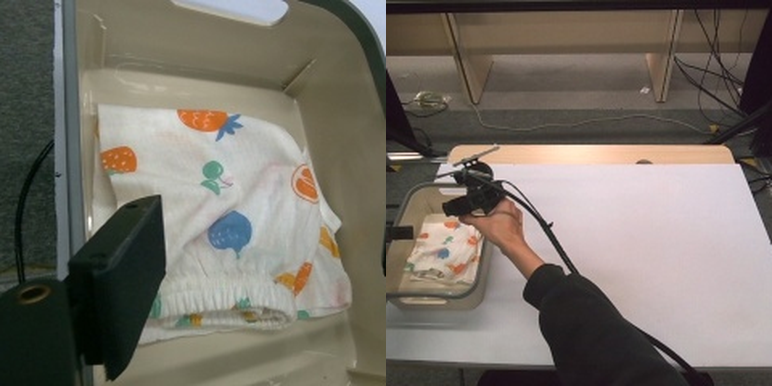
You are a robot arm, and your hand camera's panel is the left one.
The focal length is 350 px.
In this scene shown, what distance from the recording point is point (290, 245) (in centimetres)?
21.5

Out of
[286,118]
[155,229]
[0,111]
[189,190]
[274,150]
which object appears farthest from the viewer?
[0,111]

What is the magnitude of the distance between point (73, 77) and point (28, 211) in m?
0.803

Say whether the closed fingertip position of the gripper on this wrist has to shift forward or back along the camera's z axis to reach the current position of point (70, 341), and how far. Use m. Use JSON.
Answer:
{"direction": "back", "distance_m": 0.055}

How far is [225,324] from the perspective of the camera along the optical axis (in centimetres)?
19.9

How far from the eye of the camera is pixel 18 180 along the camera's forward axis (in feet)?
2.911

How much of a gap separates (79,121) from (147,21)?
4.63 inches

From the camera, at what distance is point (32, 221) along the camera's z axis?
0.871 m

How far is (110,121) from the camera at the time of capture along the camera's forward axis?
8.74 inches

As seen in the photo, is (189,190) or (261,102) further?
(261,102)

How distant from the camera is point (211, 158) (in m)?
0.238

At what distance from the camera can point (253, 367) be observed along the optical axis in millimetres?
211

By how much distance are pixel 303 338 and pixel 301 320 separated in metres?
0.012

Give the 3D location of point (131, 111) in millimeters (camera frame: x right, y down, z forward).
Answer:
(-38, -51, 228)

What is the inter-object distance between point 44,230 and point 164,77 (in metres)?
0.711

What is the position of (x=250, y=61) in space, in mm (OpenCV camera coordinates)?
(45, -101, 265)

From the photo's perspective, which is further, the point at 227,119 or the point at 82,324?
the point at 227,119

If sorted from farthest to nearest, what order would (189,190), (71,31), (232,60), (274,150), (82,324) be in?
1. (232,60)
2. (274,150)
3. (189,190)
4. (71,31)
5. (82,324)

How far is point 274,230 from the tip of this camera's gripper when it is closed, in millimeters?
111

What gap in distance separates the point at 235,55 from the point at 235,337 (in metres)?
0.197

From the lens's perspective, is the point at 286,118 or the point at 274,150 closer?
the point at 274,150

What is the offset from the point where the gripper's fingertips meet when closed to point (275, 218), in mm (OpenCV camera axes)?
(27, 9, 111)

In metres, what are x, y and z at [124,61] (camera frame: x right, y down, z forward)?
(-0.045, -0.090, 0.249)

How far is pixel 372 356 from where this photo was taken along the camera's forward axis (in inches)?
8.67

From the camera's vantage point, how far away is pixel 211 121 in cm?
24.1

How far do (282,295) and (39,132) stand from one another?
0.883m

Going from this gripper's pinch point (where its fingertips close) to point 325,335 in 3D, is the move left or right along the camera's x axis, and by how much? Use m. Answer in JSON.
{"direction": "right", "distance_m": 0.065}
